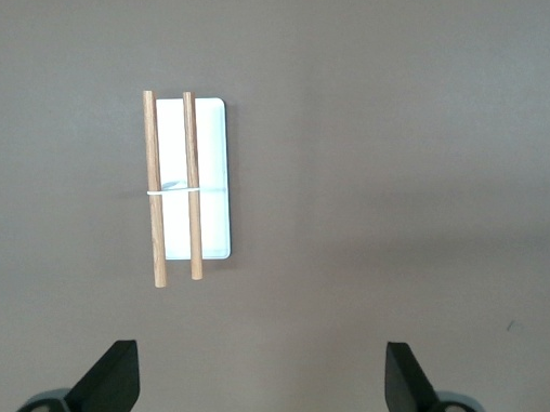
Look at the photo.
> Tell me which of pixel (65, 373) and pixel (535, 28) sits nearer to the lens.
pixel (535, 28)
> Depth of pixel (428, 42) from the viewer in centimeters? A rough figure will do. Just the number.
60
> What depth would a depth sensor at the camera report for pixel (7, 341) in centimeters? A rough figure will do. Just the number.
68
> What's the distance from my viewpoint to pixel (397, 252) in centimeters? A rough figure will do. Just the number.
64
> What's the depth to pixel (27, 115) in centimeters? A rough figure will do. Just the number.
63
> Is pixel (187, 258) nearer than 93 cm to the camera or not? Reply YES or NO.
YES
